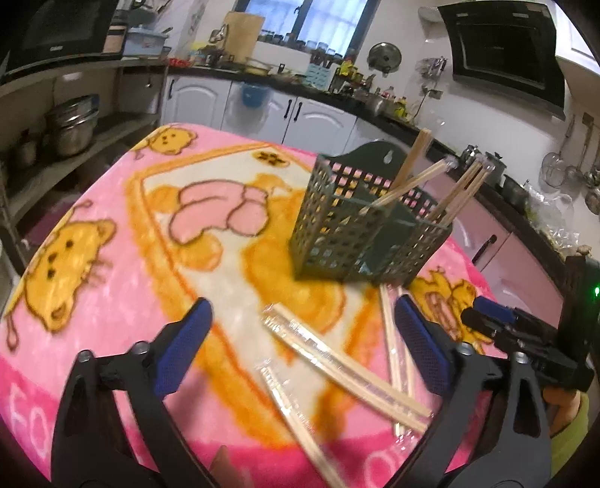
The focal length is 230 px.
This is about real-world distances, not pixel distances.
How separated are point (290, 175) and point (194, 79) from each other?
115.8 cm

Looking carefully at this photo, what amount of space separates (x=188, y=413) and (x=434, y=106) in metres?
1.966

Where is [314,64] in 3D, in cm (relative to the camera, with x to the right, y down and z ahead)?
(11.8, -141.0, 147.7)

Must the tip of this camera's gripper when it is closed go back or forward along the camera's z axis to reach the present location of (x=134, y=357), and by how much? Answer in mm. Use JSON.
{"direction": "back", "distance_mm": 72}

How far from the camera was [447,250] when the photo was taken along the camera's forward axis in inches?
17.05

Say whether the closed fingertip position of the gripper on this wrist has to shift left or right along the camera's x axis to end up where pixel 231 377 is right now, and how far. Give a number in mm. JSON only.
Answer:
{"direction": "left", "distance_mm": 52}

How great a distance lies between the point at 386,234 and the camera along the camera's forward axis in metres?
0.237

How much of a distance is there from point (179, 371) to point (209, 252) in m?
0.180

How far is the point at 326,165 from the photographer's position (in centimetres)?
20.7

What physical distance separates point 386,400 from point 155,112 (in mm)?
1638

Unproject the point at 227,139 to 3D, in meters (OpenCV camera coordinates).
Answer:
(-0.185, -0.255, 0.536)

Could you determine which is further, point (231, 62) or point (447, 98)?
point (231, 62)

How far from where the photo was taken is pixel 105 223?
0.210m

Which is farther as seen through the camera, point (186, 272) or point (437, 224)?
point (437, 224)

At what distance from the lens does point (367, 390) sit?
16.4 centimetres

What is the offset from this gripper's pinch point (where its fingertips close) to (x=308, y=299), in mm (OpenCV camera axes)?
(10, 28, 104)

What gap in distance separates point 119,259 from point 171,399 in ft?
0.495

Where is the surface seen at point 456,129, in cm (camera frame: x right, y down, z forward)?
(101.5, -70.9, 111.4)

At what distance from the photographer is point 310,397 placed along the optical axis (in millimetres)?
154

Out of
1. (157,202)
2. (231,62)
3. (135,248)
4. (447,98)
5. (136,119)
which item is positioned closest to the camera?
(135,248)

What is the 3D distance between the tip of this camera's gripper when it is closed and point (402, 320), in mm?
59

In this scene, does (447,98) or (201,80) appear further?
(447,98)

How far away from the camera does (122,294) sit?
161 millimetres

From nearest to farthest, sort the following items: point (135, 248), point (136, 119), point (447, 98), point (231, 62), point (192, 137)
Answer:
point (135, 248), point (192, 137), point (136, 119), point (447, 98), point (231, 62)

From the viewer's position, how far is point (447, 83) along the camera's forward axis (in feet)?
3.815

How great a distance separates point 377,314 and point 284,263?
0.407 feet

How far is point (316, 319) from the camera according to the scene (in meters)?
0.217
